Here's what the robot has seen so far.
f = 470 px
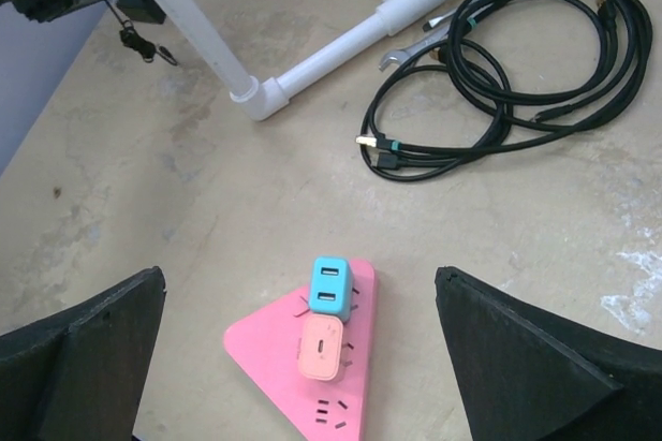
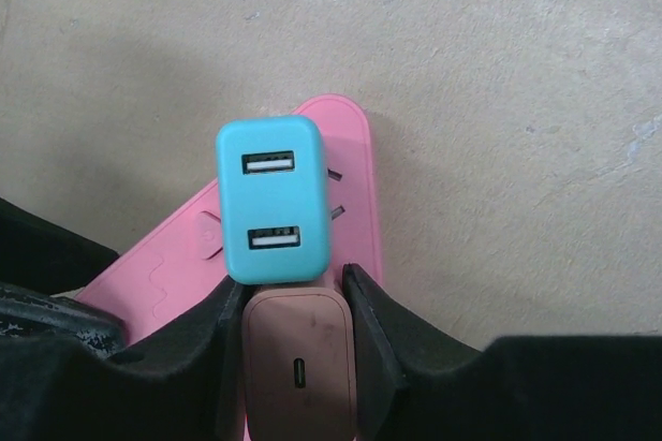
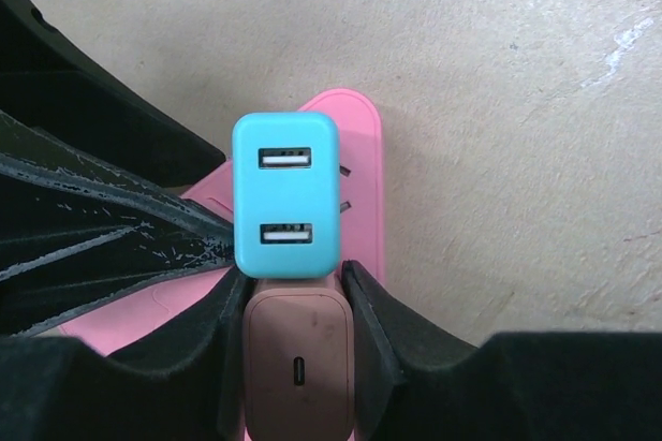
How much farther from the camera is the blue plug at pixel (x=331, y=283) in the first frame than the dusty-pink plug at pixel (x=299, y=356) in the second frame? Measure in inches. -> 8
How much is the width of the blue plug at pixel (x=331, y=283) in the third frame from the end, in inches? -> 1
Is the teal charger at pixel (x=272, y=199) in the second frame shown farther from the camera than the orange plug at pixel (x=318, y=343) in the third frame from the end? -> no
